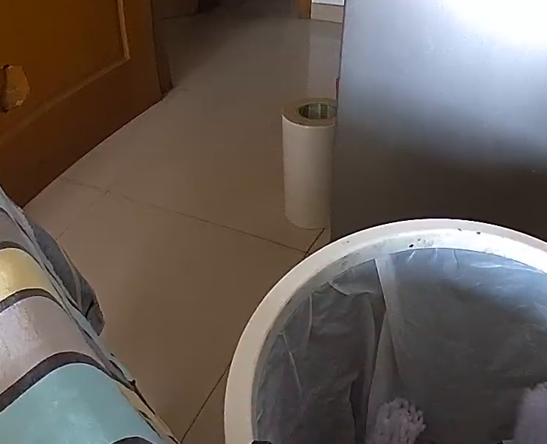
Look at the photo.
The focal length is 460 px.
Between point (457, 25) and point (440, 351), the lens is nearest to point (440, 351).
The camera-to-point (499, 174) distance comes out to 52.2 cm.
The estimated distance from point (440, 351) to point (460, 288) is 5.3 cm.
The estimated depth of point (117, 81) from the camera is 134.6 cm.
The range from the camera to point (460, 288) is 27.4 cm.
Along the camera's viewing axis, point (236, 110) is 144.6 cm out.
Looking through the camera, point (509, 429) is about 28.7 cm away.
